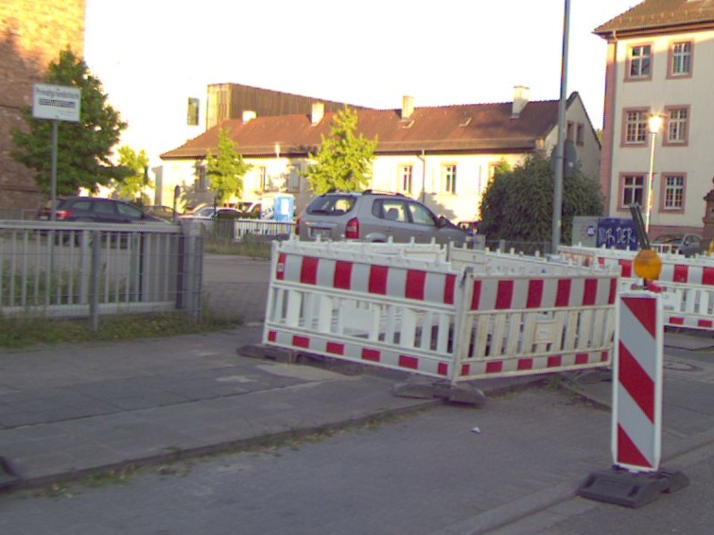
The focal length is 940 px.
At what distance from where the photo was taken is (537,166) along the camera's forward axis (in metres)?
20.4

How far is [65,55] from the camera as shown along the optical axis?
41462mm

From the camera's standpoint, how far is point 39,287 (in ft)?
32.5

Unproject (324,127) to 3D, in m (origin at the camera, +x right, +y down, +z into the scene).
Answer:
(-2.31, -9.77, 67.86)

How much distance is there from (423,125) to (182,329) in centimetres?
5181

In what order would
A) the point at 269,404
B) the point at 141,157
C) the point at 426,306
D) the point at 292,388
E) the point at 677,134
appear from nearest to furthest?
1. the point at 269,404
2. the point at 292,388
3. the point at 426,306
4. the point at 677,134
5. the point at 141,157

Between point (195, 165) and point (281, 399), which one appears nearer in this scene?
point (281, 399)

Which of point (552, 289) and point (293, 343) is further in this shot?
point (293, 343)

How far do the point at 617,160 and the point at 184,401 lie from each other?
149ft

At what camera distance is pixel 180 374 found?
8057mm

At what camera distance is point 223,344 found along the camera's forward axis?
9.75 metres

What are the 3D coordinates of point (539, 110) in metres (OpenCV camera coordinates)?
(10.87, -9.01, 55.48)

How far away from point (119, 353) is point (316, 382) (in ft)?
6.90

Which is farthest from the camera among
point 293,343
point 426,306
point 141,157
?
point 141,157

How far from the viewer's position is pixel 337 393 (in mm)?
7690

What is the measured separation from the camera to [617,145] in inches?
1947

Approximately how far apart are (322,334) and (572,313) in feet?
7.67

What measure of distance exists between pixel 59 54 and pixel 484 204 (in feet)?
87.5

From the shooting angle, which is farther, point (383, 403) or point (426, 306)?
point (426, 306)

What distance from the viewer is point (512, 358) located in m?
8.27

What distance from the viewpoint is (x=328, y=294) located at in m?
8.86

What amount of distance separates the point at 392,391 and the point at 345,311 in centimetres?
112

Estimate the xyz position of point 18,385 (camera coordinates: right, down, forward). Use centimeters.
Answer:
(-257, 86, 722)
